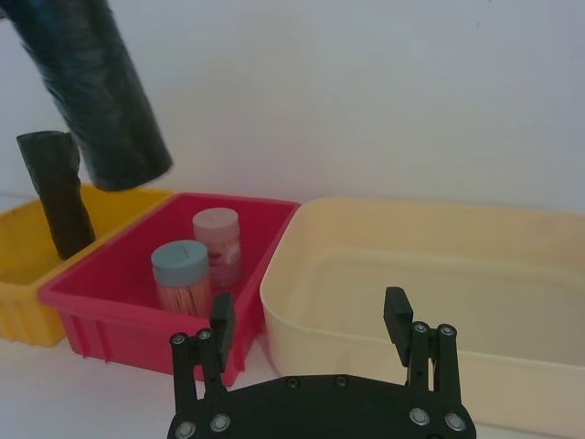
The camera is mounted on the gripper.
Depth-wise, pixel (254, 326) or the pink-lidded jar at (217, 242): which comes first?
pixel (254, 326)
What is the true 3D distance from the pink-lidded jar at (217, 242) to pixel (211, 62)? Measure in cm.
around 26.7 cm
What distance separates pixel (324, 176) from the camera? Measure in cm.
around 53.0 cm
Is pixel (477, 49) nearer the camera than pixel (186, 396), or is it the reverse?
pixel (186, 396)
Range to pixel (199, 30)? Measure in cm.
around 48.2 cm
